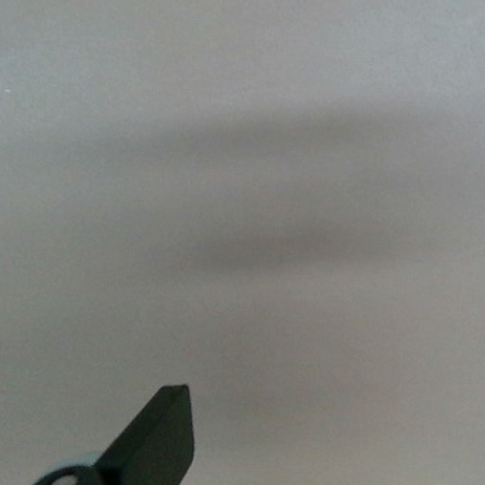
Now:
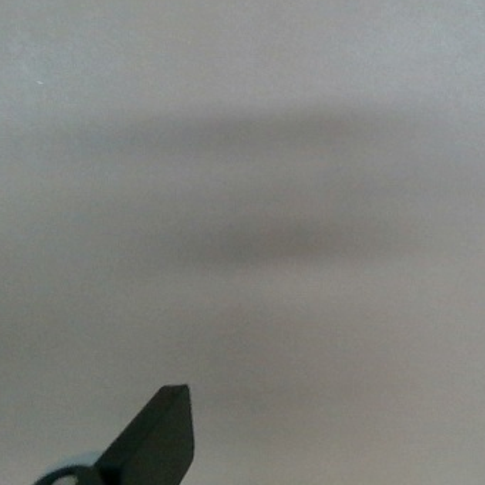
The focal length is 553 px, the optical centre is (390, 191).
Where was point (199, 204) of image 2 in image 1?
[172, 204]
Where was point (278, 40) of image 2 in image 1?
[241, 38]
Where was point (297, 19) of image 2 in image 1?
[259, 15]
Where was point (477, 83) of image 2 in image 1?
[441, 71]
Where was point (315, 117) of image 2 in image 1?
[282, 113]
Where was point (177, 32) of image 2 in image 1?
[140, 34]
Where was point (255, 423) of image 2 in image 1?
[239, 420]
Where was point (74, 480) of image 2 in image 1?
on the gripper
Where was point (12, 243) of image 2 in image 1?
out of view
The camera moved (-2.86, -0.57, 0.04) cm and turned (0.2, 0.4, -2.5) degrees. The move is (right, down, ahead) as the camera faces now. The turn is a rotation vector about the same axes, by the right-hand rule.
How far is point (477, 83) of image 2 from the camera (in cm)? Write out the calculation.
Match in image 1: (441, 71)
Lens distortion: small
Corrected for the turn = (441, 71) rotated by (-0.2, -0.4, 2.5) degrees = (442, 75)
Disparity in x = 442 − 477 = -35 px
Pixels from centre = 442 − 390 = 52 px
Depth = (focal length × move right − pixels from centre × move ahead) / disparity = (553 × (-2.86) − 52 × 0.04) / (-35) = (-1581.58 − 2.08) / (-35) = -1583.66 / (-35) = 45.2 cm
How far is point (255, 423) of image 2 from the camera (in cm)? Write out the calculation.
Match in image 1: (239, 420)
Lens distortion: small
Corrected for the turn = (239, 420) rotated by (-0.2, -0.4, 2.5) degrees = (225, 416)
Disparity in x = 225 − 255 = -30 px
Pixels from centre = 225 − 390 = -165 px
Depth = (focal length × move right − pixels from centre × move ahead) / disparity = (553 × (-2.86) − (-165) × 0.04) / (-30) = (-1581.58 − (-6.6)) / (-30) = -1574.98 / (-30) = 52.5 cm
